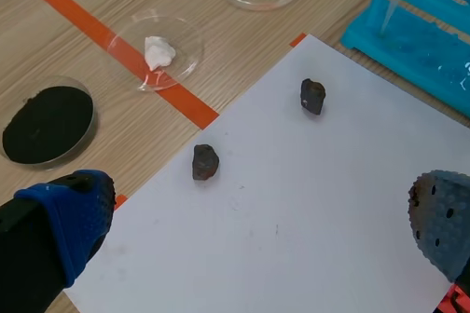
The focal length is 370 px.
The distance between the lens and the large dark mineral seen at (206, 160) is 0.269 m.
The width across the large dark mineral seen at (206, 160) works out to 0.019 m.
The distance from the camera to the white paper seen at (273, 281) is 0.249 m.
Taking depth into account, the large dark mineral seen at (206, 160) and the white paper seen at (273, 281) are 0.098 m apart.
